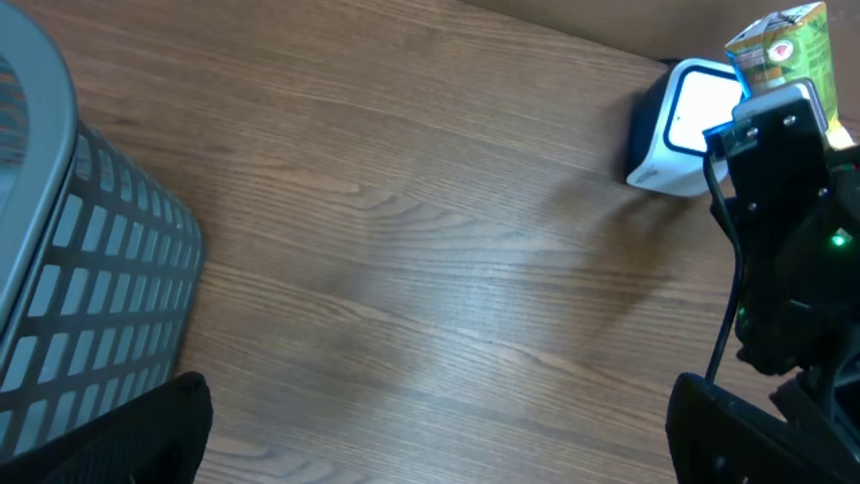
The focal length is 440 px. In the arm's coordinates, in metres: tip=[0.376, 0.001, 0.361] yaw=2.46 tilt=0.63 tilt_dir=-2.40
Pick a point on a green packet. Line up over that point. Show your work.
Green packet: at (777, 53)
Where the gripper would land: (392, 335)
Error right in the picture ≈ 0.250 m
Error up in the picture ≈ 0.196 m
Picture right, in the arm's axes = (cos(yaw), sin(yaw)) = (cos(2.46), sin(2.46)) = (-0.777, 0.630)
Picture up, in the arm's axes = (-sin(yaw), cos(yaw)) = (-0.630, -0.777)
Move = error right · picture right + error up · picture up = 0.250 · (-0.777, 0.630) + 0.196 · (-0.630, -0.777) = (-0.318, 0.005) m
Goal = tip + move = (0.376, 0.001) + (-0.318, 0.005) = (0.058, 0.006) m
Length of the move = √((-0.318)² + 0.005²) = 0.318 m
Already lined up (within 0.02 m)? 0.318 ≥ 0.02, so no
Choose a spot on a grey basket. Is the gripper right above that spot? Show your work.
Grey basket: at (100, 233)
Where the gripper would land: (392, 335)
Error right in the picture ≈ -0.175 m
Error up in the picture ≈ 0.063 m
Picture right, in the arm's axes = (cos(yaw), sin(yaw)) = (cos(2.46), sin(2.46)) = (-0.777, 0.630)
Picture up, in the arm's axes = (-sin(yaw), cos(yaw)) = (-0.630, -0.777)
Move = error right · picture right + error up · picture up = -0.175 · (-0.777, 0.630) + 0.063 · (-0.630, -0.777) = (0.096, -0.159) m
Goal = tip + move = (0.376, 0.001) + (0.096, -0.159) = (0.472, -0.158) m
Length of the move = √(0.096² + (-0.159)²) = 0.186 m
Lined up (within 0.02 m)? 0.186 ≥ 0.02, so no
